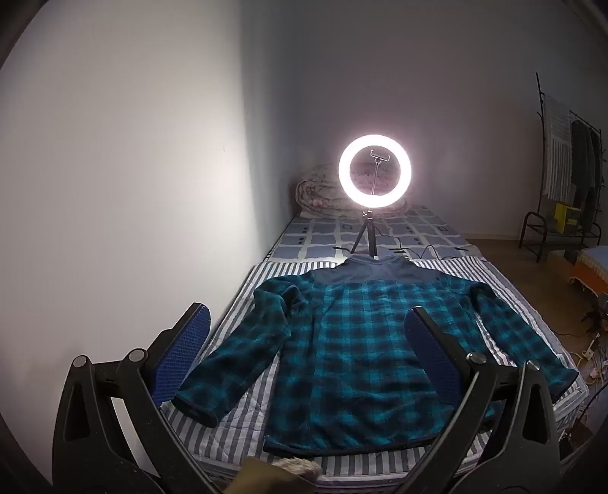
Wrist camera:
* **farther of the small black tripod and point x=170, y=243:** the small black tripod
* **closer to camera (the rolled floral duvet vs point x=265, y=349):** point x=265, y=349
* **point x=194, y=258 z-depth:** 494 millimetres
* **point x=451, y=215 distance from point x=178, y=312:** 1983 millimetres
